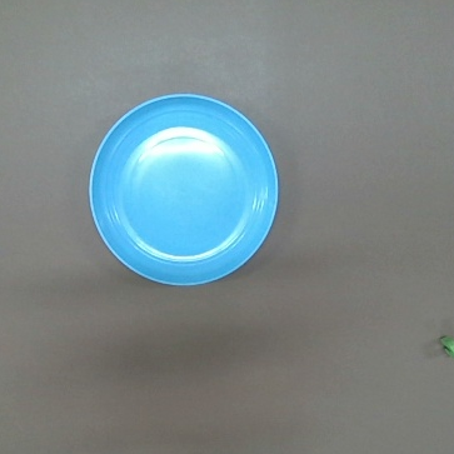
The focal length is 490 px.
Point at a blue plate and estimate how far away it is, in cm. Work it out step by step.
Location: (185, 178)
Edge pixels: (183, 95), (183, 284)
Apparent size = 284 - 95 = 189 px
True size ≈ 19.6 cm
Distance from the camera = focal length · true size / apparent size = 490 · 19.6 / 189 = 50.8 cm
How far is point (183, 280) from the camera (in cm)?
53.2
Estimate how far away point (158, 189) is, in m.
0.52
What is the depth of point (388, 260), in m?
0.55
